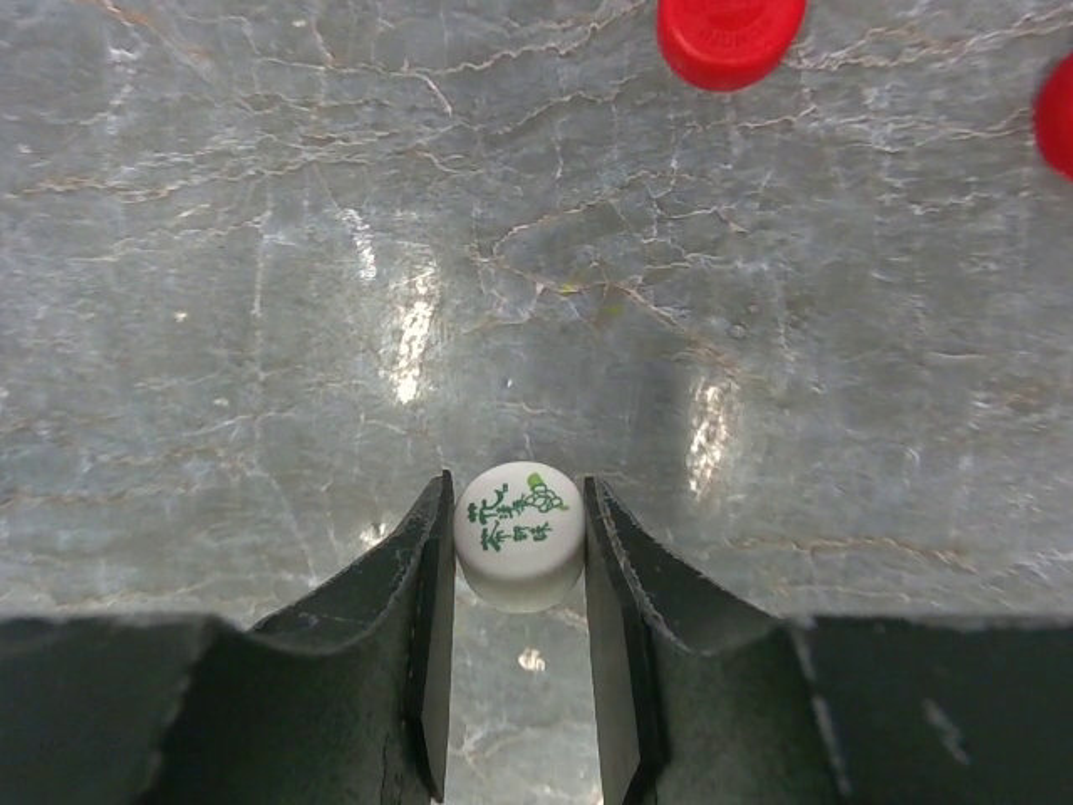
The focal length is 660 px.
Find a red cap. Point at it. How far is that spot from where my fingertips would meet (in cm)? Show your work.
Where the fingertips would meet: at (524, 495), depth ≈ 14.9 cm
Red cap: at (721, 42), depth ≈ 14.0 cm
Forward = object depth - fingertip depth = 14.0 - 14.9 = -0.9 cm
Right of the fingertips ≈ 4.3 cm
Down from the fingertips ≈ -9.9 cm
Straight-line distance = √(forward² + right² + down²) = √((-0.9)² + 4.3² + (-9.9)²) = 10.8 cm
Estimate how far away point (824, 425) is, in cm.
16.1
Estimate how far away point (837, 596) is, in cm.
16.6
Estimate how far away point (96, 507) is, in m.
0.19
